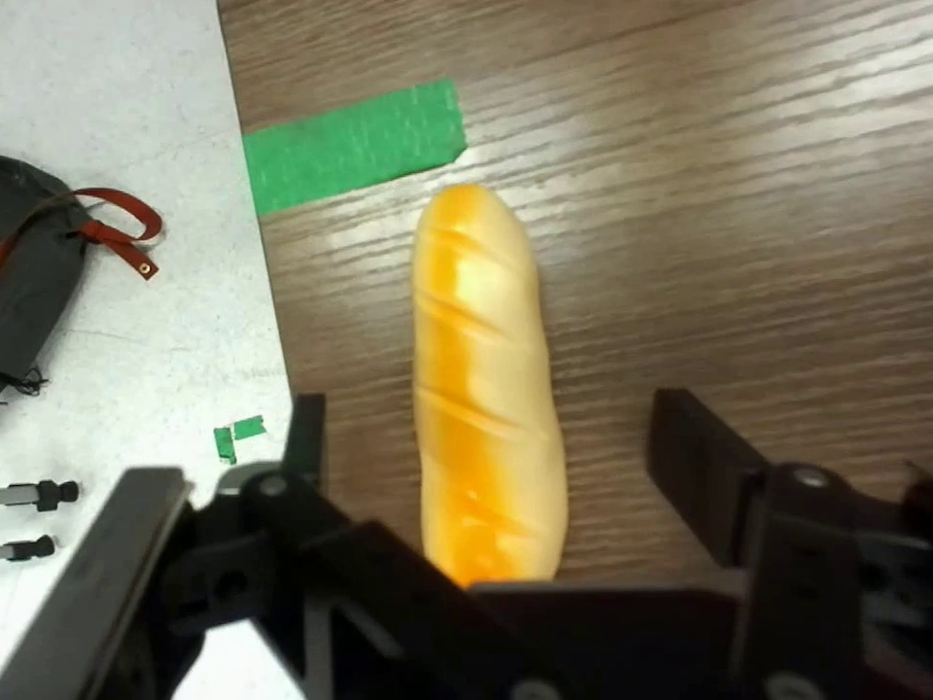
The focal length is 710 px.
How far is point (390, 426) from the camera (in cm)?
18.9
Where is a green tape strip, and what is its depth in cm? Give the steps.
Location: (318, 157)
Edges: (249, 175), (461, 116)
Size in pixels = √((461 − 249)² + (175 − 116)²) = 220 px
Actual size ≈ 6.0 cm
Depth = focal length × actual size / size in pixels = 710 × 6.0 / 220 = 19.4 cm
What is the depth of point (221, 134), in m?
0.932
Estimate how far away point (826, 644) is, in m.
0.075
